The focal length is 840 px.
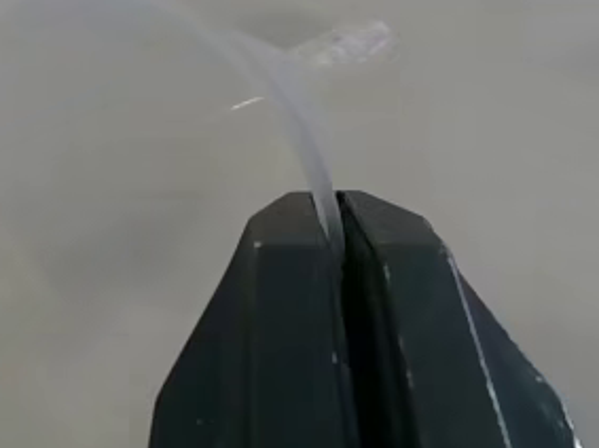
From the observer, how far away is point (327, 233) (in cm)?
8.2

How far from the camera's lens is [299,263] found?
74mm

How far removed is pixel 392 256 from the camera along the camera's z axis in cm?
7.6

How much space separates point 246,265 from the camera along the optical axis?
0.243 feet

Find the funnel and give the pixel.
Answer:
(117, 81)

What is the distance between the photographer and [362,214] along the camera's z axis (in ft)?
0.278

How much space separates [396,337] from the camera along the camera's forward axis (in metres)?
0.068

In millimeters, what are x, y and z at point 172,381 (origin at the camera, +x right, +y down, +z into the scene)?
(-10, 13, 67)

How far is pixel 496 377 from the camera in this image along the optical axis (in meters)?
0.066

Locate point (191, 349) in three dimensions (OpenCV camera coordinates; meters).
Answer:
(-0.009, 0.010, 0.069)

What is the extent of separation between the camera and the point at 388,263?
2.95 inches
